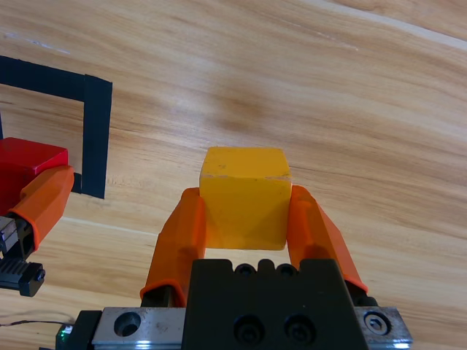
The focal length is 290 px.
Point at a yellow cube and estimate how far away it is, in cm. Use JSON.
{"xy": [245, 182], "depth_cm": 12.6}
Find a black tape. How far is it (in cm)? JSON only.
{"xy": [91, 90], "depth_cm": 21.1}
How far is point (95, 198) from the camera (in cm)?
25.2
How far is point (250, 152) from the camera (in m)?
0.148
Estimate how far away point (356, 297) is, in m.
0.088
